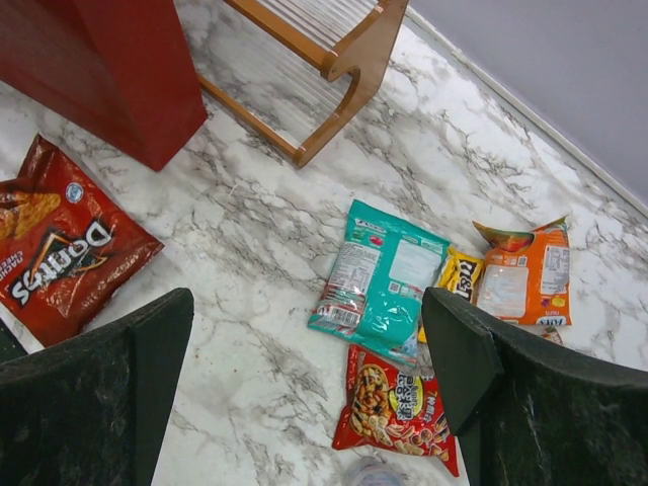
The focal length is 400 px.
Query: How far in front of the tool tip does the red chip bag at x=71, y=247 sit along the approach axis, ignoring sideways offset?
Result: 21.6 centimetres
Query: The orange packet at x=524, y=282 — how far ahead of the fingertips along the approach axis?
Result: 18.7 centimetres
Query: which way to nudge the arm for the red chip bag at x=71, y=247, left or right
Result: left
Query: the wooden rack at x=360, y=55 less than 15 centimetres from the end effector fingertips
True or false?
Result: false
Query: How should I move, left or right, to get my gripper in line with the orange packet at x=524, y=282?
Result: right
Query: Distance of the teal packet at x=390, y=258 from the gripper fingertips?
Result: 34.7 centimetres
